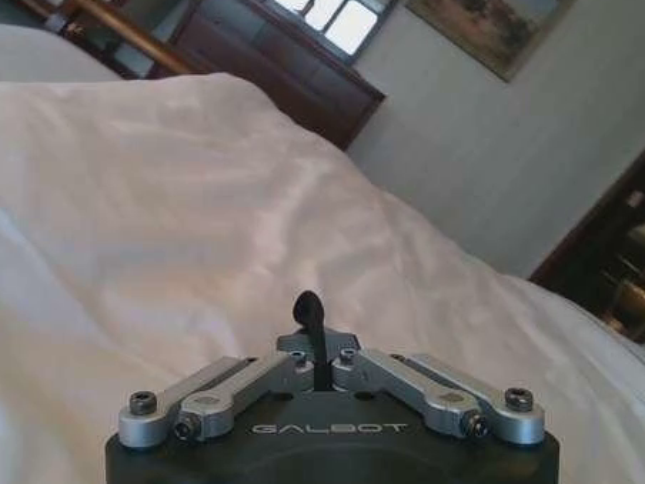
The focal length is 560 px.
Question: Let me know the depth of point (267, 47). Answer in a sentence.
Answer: It's roughly 2.93 meters from the lens.

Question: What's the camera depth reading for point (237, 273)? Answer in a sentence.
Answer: I'd estimate 0.45 meters.

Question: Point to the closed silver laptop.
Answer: There isn't a closed silver laptop in this view.

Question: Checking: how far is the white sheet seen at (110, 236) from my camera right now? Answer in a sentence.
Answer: That's 0.34 meters.

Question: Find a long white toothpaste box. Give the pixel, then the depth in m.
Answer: I can't spot any long white toothpaste box.

